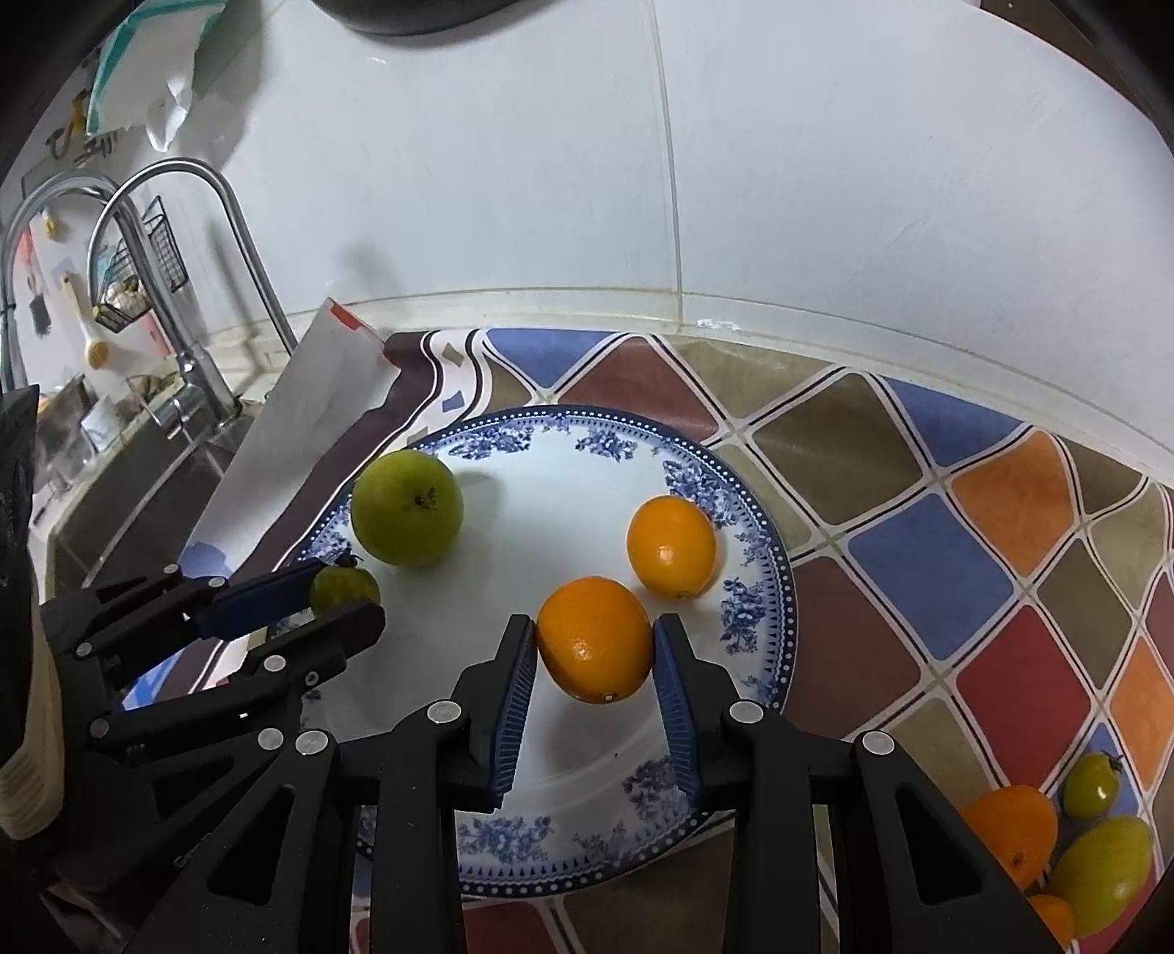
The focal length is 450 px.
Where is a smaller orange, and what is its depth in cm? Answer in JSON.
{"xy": [672, 547], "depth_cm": 15.1}
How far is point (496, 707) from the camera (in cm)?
7.8
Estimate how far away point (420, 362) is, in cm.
28.2
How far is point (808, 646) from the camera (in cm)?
14.3
